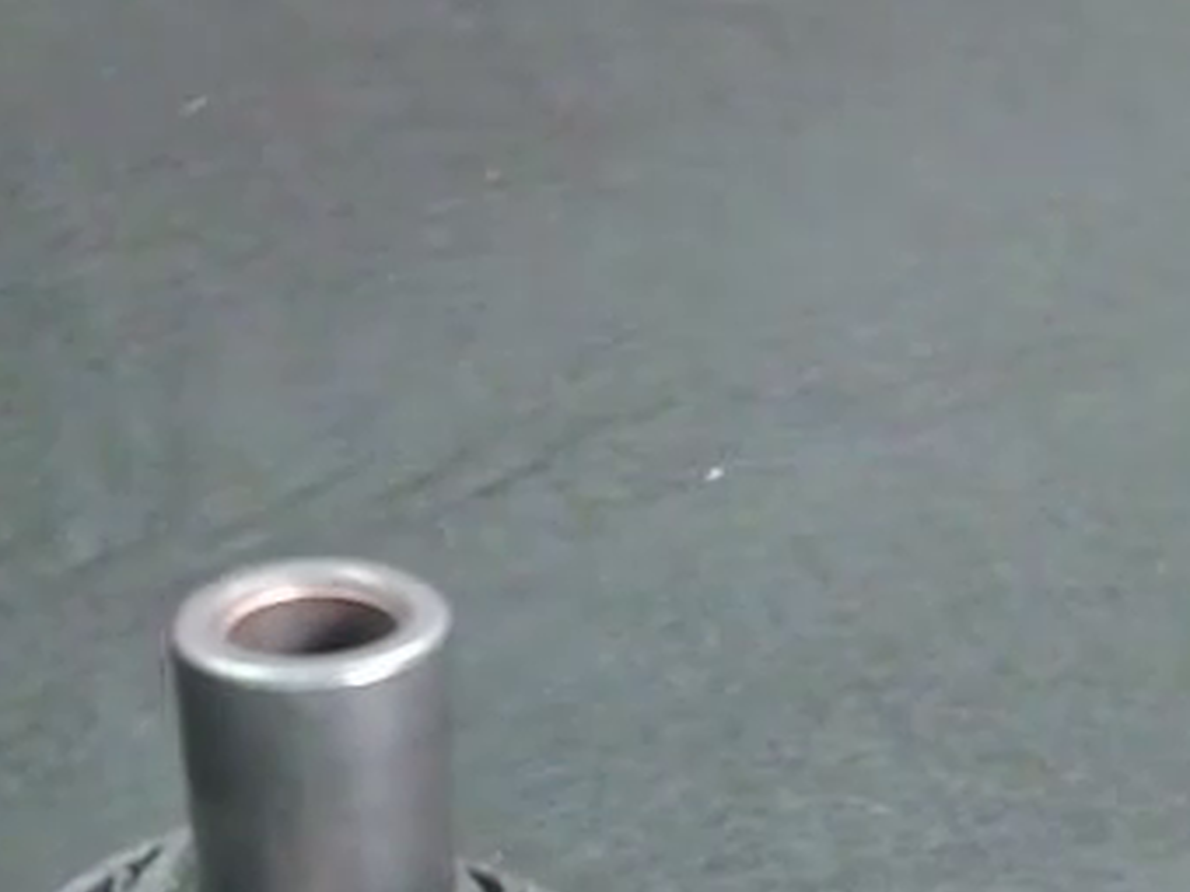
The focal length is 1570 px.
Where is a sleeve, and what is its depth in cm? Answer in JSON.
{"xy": [309, 781], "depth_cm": 10.9}
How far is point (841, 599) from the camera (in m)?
0.228
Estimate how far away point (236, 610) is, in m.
0.115
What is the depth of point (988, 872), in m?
0.209
